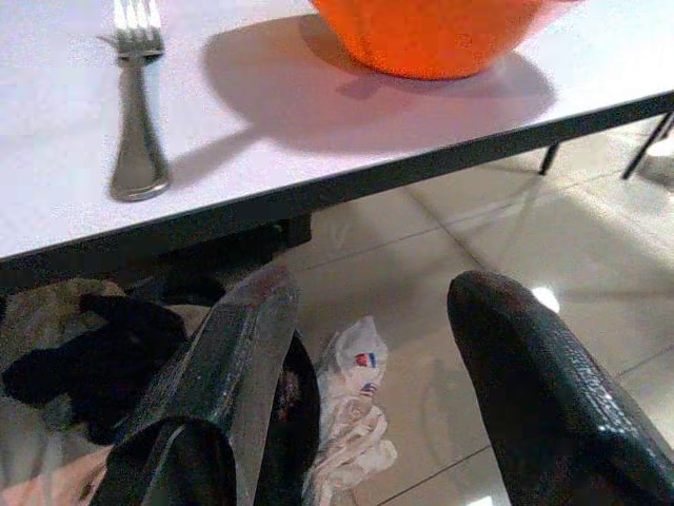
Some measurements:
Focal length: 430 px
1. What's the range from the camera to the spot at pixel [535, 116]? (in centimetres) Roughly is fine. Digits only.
23
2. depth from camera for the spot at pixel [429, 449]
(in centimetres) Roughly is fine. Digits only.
79
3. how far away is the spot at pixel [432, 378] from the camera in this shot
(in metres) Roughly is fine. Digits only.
0.88
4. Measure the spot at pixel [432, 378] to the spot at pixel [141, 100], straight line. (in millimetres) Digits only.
813
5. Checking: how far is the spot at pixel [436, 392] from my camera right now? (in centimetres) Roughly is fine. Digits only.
86
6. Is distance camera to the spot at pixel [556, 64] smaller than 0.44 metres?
yes
